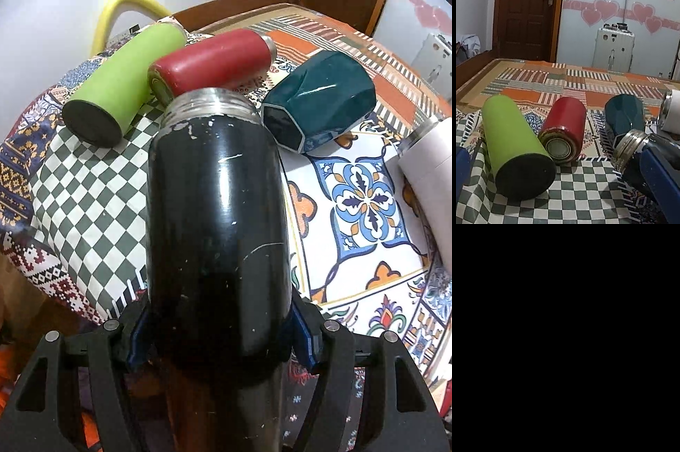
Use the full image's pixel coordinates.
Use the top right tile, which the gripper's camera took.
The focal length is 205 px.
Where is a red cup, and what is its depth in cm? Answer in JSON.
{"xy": [564, 132], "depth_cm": 24.4}
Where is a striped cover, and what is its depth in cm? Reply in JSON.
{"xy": [572, 82], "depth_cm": 113.7}
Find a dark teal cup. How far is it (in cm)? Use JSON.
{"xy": [623, 115], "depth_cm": 29.4}
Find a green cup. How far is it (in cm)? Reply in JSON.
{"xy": [515, 148], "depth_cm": 19.1}
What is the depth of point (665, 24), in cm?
203.7
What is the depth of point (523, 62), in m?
1.403
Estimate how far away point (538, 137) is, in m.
0.254
